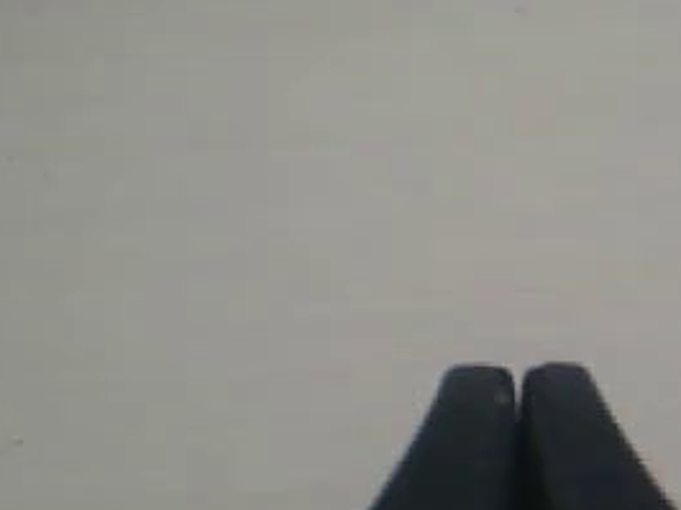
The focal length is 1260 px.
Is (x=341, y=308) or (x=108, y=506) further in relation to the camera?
(x=341, y=308)

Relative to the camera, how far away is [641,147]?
0.461 meters

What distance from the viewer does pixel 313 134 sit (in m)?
0.490

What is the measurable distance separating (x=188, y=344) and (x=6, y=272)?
76 millimetres

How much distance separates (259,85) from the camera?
522 mm

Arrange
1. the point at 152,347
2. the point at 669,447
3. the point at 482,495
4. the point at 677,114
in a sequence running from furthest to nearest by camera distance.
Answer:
the point at 677,114
the point at 152,347
the point at 669,447
the point at 482,495

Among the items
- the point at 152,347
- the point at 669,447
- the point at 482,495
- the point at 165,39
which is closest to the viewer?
the point at 482,495

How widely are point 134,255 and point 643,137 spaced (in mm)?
189

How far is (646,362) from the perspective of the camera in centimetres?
37.5

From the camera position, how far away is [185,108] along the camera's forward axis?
513mm

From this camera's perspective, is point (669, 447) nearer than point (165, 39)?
Yes

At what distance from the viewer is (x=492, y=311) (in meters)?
0.400

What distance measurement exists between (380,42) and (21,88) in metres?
0.147

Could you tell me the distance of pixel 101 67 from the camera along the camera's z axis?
545 millimetres

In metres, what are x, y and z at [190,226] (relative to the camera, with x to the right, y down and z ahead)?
(-0.052, -0.010, 0.453)

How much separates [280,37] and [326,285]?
6.77 inches

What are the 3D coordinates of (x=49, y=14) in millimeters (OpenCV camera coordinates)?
(-131, -110, 590)

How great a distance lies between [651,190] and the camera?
0.439 m

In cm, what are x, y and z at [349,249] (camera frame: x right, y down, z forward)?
(0.3, -0.2, 43.4)

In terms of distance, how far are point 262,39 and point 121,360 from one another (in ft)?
0.646

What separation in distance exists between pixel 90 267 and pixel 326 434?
116mm

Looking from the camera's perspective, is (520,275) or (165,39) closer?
(520,275)

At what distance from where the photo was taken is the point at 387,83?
514 mm
